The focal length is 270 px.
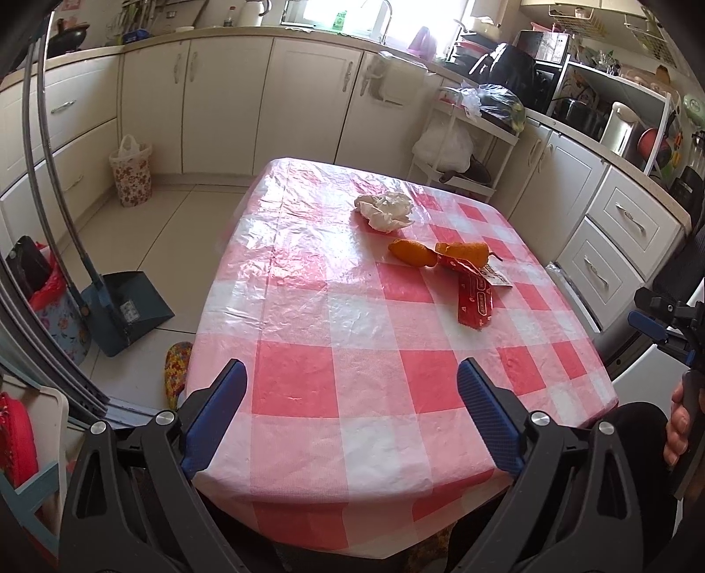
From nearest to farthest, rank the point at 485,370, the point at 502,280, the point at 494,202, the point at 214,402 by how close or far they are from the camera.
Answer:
the point at 214,402 → the point at 485,370 → the point at 502,280 → the point at 494,202

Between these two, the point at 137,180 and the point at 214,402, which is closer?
the point at 214,402

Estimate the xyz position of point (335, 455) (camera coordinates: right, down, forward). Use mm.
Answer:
(-9, 100, 139)

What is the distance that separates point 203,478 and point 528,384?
0.28 m

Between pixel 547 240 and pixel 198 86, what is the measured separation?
154.3cm

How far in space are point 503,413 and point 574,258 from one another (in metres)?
0.97

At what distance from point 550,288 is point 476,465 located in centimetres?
35.7

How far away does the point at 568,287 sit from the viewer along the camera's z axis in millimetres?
707

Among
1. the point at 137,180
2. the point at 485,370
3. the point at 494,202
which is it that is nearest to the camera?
the point at 485,370

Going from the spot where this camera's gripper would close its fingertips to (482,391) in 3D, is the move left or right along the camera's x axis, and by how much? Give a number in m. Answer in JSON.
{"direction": "right", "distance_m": 0.049}

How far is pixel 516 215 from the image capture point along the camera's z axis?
3.249ft

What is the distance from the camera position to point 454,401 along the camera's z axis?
187 mm

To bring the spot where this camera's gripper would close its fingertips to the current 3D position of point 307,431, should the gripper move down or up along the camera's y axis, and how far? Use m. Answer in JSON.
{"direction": "down", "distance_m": 0.053}

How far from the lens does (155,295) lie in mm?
639

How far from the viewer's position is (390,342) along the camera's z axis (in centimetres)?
21.7

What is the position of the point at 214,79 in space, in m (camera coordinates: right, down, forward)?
(-0.560, -0.855, 0.769)

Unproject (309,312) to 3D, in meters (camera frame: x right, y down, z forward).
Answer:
(-0.033, 0.021, 0.218)

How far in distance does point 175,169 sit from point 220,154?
0.25 metres

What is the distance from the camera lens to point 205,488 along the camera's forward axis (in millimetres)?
105

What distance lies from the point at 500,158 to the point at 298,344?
1258mm

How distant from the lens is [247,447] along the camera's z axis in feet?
0.42

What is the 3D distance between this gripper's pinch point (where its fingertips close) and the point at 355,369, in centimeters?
6.4

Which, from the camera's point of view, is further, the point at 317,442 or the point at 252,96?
the point at 252,96

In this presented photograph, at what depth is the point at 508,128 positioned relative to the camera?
2.709ft

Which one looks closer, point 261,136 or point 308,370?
point 308,370

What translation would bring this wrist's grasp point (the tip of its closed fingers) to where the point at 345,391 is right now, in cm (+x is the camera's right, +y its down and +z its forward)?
(-0.3, 3.6, 4.4)

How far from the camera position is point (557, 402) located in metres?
0.20
